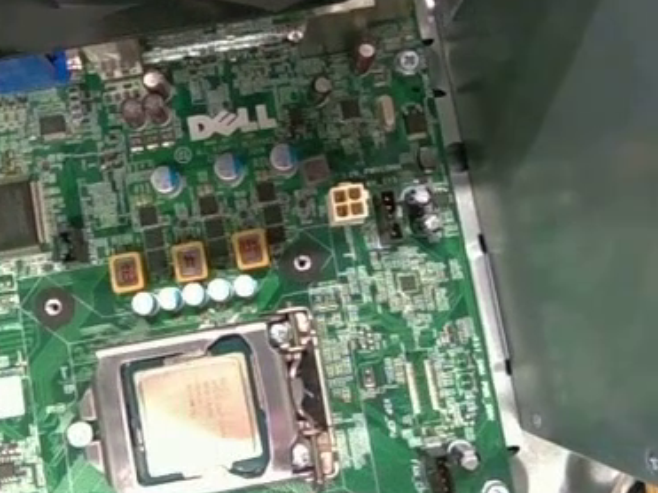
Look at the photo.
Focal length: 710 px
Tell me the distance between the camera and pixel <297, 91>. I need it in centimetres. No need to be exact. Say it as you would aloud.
Twenty-two centimetres.
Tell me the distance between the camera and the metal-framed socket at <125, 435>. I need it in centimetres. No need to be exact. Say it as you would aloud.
Twenty centimetres.
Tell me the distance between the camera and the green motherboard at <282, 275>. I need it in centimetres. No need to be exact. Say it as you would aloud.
Twenty-one centimetres.
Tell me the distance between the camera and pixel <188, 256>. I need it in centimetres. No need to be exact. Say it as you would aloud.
Twenty centimetres.
